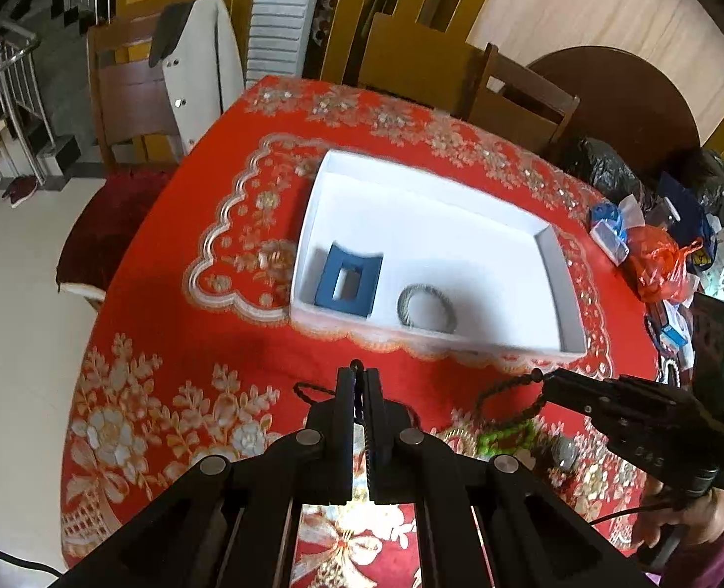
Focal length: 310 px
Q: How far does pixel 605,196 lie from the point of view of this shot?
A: around 71.8 centimetres
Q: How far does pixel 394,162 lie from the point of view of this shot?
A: around 40.7 centimetres
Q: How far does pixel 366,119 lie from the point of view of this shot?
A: around 45.5 centimetres
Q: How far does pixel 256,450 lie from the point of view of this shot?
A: around 19.8 centimetres
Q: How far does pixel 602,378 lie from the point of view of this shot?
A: around 32.4 centimetres
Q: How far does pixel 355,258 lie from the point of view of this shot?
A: around 27.3 centimetres
